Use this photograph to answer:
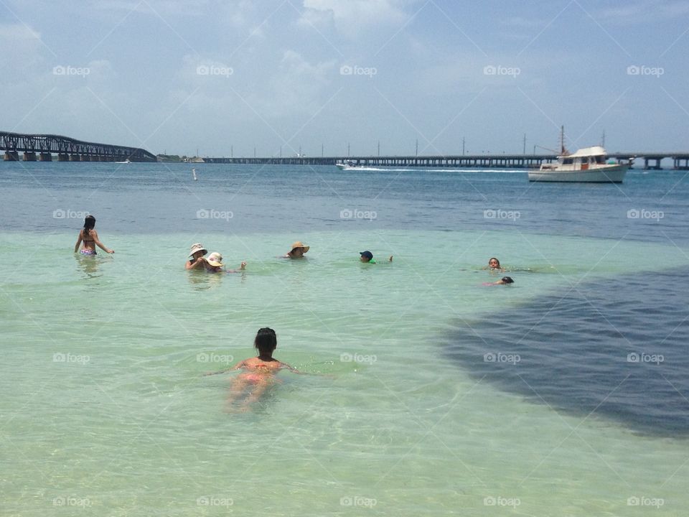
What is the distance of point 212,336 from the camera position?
38.4ft

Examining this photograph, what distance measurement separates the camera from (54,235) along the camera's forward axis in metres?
26.6

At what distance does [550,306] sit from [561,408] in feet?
21.6

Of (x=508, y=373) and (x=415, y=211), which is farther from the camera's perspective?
(x=415, y=211)

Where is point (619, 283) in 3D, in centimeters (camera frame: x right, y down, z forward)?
(738, 68, 1806)

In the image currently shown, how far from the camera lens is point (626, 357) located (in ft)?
35.8

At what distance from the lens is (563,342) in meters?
11.8

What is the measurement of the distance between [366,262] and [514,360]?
408 inches

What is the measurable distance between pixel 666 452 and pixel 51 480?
6437 millimetres

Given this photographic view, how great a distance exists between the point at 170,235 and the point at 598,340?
20.7 m

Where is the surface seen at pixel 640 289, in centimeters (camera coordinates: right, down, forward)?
(758, 80, 1720)

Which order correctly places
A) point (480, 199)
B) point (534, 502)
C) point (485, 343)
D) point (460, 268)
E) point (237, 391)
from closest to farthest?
point (534, 502) < point (237, 391) < point (485, 343) < point (460, 268) < point (480, 199)

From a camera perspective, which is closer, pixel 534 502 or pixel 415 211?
pixel 534 502

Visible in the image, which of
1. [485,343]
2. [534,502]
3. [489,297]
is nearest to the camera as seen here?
[534,502]

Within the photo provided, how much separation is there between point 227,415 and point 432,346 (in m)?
4.51

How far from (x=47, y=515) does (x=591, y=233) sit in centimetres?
3154

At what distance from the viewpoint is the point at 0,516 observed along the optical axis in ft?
18.9

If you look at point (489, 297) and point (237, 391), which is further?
point (489, 297)

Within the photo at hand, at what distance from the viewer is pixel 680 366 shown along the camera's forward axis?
34.3 ft

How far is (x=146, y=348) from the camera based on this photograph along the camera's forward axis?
10.8 m

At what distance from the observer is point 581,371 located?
400 inches

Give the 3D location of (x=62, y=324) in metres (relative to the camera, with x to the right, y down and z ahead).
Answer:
(-5.15, 1.21, 12.25)

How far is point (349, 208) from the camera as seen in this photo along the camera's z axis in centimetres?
4841
